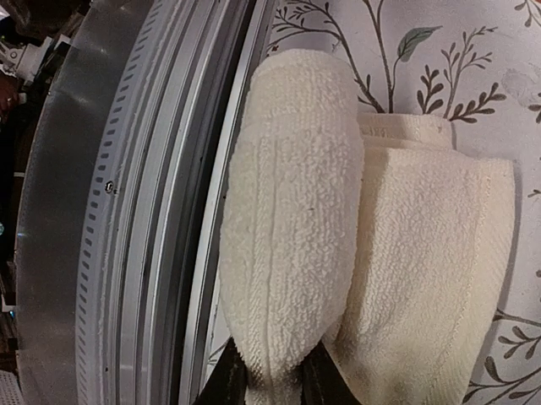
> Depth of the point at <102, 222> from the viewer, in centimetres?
~21 cm.
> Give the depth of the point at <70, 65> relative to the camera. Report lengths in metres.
~0.40 m.
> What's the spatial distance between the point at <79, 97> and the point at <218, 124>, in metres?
~0.27 m.
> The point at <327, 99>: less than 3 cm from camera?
No.
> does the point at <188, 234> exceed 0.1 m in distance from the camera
Yes.
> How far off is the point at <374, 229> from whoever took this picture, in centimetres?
~8 cm.
